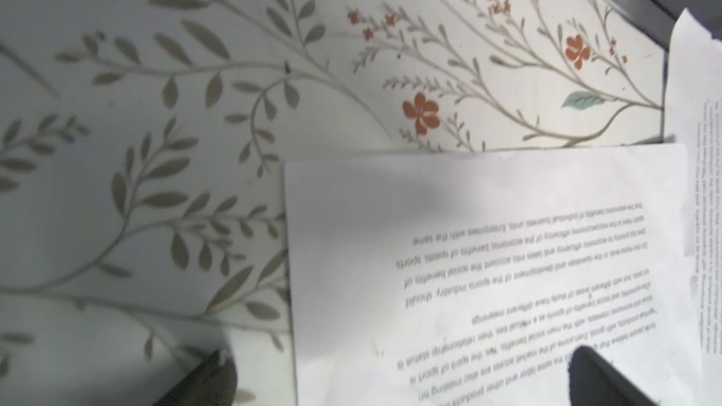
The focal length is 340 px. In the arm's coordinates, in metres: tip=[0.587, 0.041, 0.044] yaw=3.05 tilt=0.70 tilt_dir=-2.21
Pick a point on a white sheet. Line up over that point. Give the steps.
White sheet: at (392, 322)
Where the gripper would land: (371, 341)
Gap right in the image ~ 0.008 m
Gap up in the image ~ 0.005 m
Image right, in the arm's axes = (cos(yaw), sin(yaw)) = (cos(3.05), sin(3.05)) = (-0.996, 0.091)
Image up, in the arm's axes = (-sin(yaw), cos(yaw)) = (-0.091, -0.996)
Move = gap right * image right + gap up * image up = 0.008 * (-0.996, 0.091) + 0.005 * (-0.091, -0.996) = (-0.008, -0.004) m
New position = tip + move = (0.587, 0.041) + (-0.008, -0.004) = (0.579, 0.037) m
Length of the move = sqrt((-0.008)**2 + (-0.004)**2) = 0.009 m
Lined up before moving (within 0.02 m)? 0.009 < 0.02, so yes
